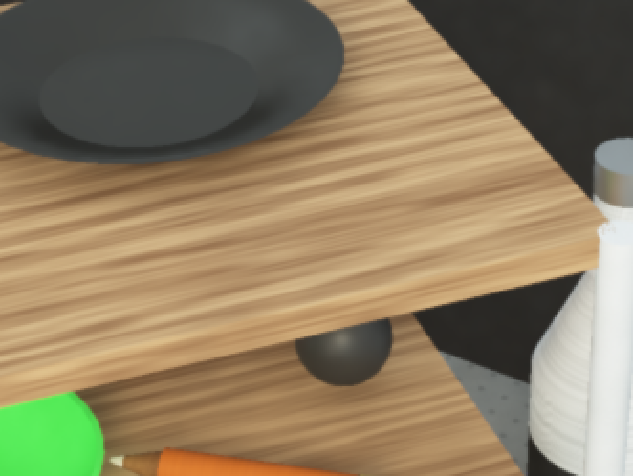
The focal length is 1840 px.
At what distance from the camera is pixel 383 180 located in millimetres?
698

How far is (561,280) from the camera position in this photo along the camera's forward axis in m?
1.364

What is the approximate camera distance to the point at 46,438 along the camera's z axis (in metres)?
0.822

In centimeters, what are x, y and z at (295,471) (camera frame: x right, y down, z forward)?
(-0.9, 9.9, 79.2)

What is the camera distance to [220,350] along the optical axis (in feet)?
2.073

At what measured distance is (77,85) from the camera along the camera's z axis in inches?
29.82

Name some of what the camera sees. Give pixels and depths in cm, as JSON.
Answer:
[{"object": "plate", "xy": [146, 67], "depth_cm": 76.8}]

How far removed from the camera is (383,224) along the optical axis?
67.4cm

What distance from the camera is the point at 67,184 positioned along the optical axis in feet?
2.303

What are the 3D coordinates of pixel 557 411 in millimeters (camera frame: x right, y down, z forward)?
(108, 78, 851)

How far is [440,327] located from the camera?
145.6 centimetres
